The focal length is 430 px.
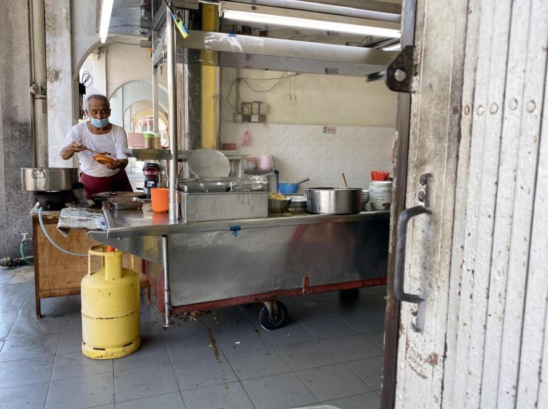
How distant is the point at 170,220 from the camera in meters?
2.80

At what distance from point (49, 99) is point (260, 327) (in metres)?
3.82

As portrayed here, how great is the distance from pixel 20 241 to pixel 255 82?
380cm

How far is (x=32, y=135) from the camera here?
509 cm

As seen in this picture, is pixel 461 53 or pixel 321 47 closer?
pixel 461 53

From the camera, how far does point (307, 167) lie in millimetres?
6938

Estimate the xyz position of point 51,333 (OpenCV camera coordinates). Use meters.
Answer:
(-1.65, 0.96, 3.22)

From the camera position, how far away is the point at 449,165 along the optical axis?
96cm

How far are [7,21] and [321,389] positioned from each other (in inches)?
201

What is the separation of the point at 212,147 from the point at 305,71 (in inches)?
99.1

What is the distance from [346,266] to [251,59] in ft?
5.95

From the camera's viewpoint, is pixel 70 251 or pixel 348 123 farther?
pixel 348 123

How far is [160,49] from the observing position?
3.19 metres

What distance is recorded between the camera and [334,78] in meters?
6.92

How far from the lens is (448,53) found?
0.96 metres

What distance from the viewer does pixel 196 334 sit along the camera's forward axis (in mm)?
3230

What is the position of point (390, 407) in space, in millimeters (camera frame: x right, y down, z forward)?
(304, 530, 1132)

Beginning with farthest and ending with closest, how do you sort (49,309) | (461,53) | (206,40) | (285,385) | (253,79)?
(253,79) > (49,309) > (206,40) > (285,385) > (461,53)

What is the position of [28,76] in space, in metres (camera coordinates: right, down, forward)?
(-2.82, -1.47, 4.98)

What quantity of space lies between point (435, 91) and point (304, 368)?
2.22 m

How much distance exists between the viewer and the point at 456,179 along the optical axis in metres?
0.94

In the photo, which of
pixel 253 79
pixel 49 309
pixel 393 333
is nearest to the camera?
pixel 393 333

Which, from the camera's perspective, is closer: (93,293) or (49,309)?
(93,293)
